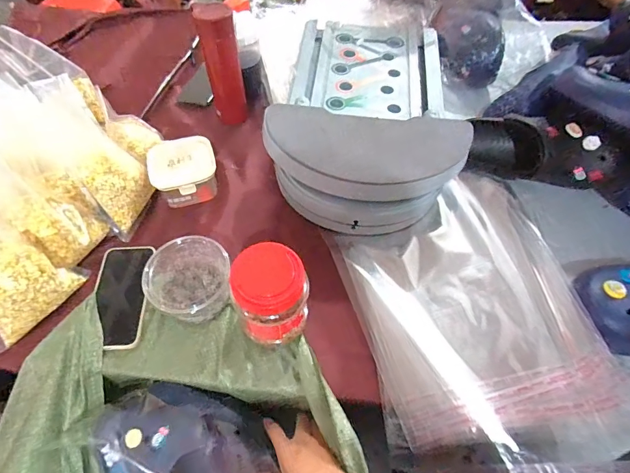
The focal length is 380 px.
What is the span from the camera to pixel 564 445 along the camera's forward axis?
0.471 m

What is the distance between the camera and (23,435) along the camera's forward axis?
478mm

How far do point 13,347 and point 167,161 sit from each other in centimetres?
34.6

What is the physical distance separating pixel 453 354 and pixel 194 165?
0.483m

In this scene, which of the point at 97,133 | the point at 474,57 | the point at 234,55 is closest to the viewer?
the point at 97,133

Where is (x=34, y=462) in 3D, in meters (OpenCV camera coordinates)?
(-0.345, 0.278, 0.460)

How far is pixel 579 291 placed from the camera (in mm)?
525

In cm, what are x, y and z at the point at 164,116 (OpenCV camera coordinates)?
(-30.8, -24.6, 76.8)

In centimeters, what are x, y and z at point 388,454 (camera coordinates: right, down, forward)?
(8.7, 26.0, 46.9)

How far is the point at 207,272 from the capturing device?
556 millimetres

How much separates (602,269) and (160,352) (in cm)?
59.9

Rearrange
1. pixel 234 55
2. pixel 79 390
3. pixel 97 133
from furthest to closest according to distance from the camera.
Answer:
pixel 234 55, pixel 97 133, pixel 79 390

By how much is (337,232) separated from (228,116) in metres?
0.330

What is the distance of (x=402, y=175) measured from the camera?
1.830ft

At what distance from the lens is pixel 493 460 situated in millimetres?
453

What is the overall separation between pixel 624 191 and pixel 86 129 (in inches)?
34.26

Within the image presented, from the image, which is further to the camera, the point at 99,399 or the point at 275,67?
the point at 275,67

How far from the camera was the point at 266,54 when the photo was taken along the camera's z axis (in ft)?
2.750

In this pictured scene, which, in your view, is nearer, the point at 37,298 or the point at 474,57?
the point at 37,298

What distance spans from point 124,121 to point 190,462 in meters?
0.588

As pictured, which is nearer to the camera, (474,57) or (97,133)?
(97,133)

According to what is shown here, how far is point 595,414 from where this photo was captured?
1.572ft

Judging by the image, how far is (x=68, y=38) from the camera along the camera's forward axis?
0.930 metres
